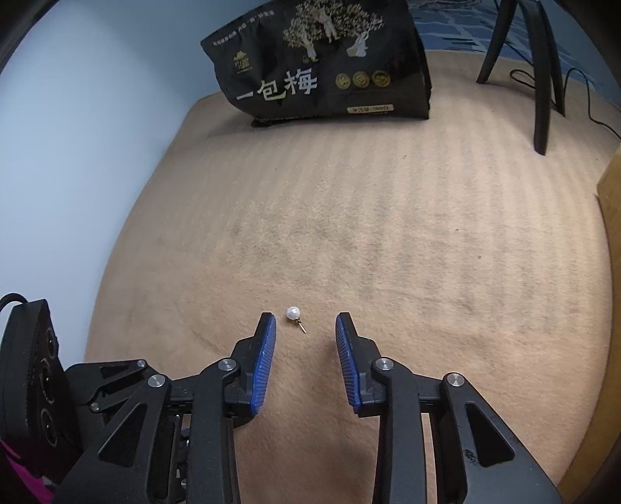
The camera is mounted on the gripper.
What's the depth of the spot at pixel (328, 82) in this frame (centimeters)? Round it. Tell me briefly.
The estimated depth of the spot at pixel (328, 82) from the camera is 19 cm.

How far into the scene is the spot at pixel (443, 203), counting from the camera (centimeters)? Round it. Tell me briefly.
The depth of the spot at pixel (443, 203) is 14 cm.

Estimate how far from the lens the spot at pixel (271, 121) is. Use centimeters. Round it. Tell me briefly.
The z-distance from the camera to the spot at pixel (271, 121) is 27 cm.

